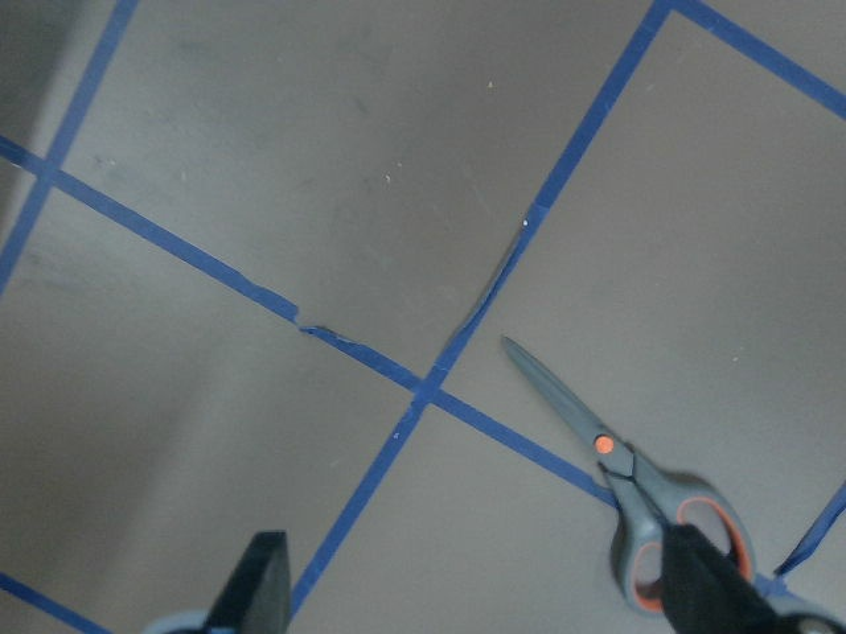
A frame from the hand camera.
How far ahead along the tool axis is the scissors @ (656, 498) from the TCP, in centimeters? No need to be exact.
17
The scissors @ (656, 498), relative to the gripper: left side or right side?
right
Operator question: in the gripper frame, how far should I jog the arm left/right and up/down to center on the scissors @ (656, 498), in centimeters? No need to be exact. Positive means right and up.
(11, -6)
